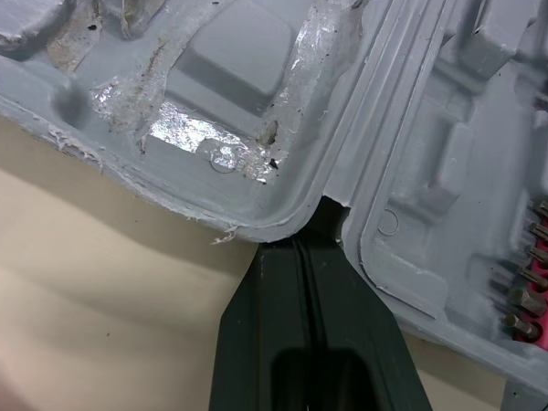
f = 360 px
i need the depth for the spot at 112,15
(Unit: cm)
9.7
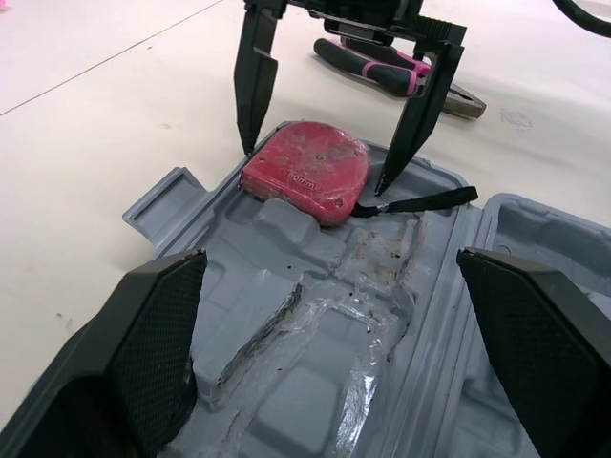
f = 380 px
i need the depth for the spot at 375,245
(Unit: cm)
19.8
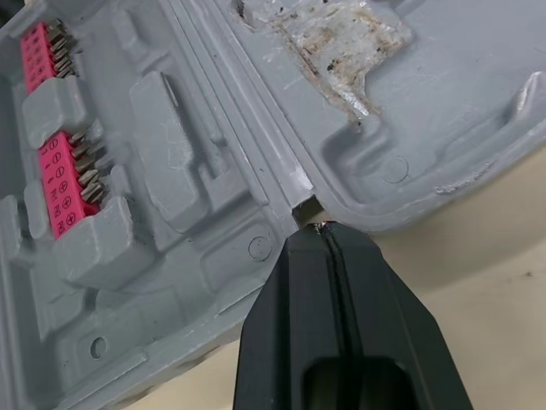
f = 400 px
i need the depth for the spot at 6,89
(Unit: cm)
21.1
